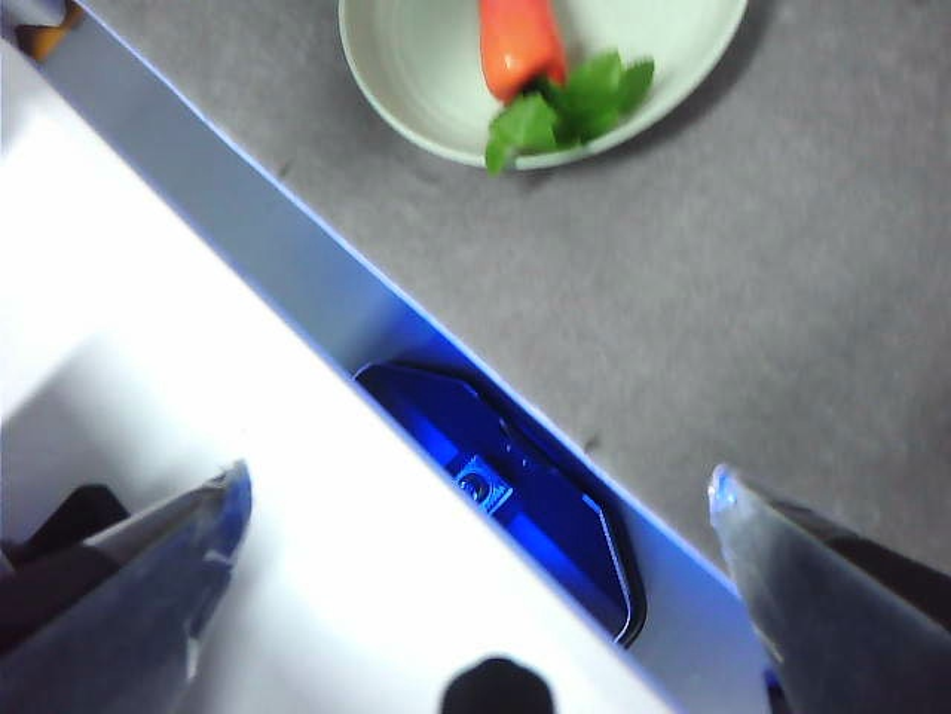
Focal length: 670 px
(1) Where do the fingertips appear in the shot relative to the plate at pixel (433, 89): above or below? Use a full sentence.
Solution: In the shot, the fingertips are below the plate at pixel (433, 89).
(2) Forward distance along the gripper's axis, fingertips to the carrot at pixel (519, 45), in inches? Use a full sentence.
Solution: The along-axis distance from the fingertips to the carrot at pixel (519, 45) works out to 8 inches.
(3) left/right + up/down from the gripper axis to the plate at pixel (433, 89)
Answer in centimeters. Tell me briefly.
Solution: Move 3 centimeters left and 7 centimeters up.
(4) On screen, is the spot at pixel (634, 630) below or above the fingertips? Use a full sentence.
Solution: In the picture, the spot at pixel (634, 630) is below the fingertips.
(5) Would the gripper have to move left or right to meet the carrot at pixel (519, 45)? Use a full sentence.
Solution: With respect to the fingers, the carrot at pixel (519, 45) is located on the right.
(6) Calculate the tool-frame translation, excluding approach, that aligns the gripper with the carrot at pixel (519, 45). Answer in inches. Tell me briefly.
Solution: It's 1 inch right and 4 inches up.
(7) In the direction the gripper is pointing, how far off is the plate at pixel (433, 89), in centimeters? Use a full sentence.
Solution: Projected onto the approach axis, the distance from the fingertips to the plate at pixel (433, 89) comes to 26 centimeters.
